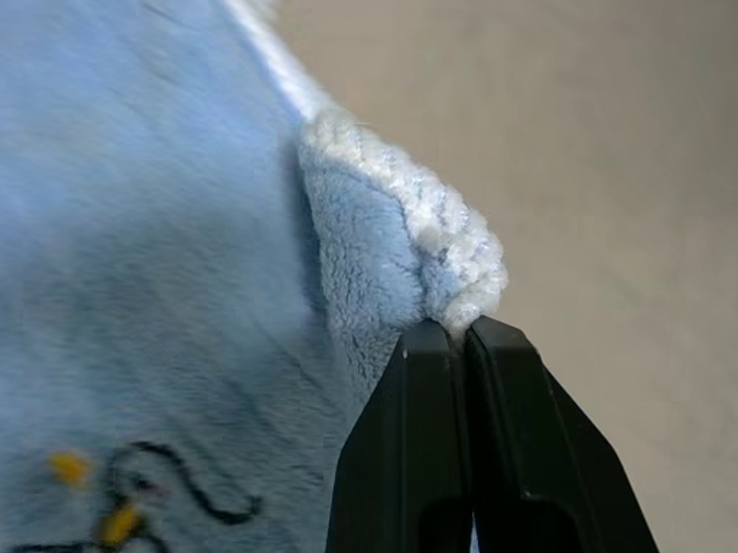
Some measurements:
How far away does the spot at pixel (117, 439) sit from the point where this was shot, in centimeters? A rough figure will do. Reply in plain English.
Around 11 cm.
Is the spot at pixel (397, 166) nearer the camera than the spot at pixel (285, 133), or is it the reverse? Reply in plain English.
Pretty sure it's the spot at pixel (397, 166).
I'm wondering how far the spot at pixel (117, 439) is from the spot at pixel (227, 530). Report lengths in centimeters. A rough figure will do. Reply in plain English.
That's roughly 3 cm.
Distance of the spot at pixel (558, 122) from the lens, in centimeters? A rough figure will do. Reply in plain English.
Its depth is about 15 cm.
